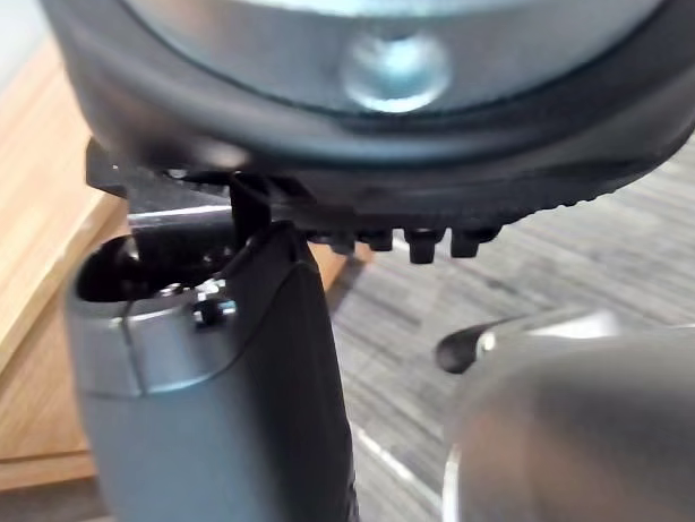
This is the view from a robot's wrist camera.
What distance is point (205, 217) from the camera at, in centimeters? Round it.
Maybe 6 cm.
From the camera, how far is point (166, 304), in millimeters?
Point (166, 304) sits about 49 mm away.
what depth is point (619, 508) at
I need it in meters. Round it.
Maybe 0.09 m.
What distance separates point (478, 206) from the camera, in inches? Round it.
About 3 in.
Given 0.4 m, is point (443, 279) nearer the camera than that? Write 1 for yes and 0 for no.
0
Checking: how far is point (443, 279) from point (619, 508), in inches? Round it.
Best guess: 22 in.
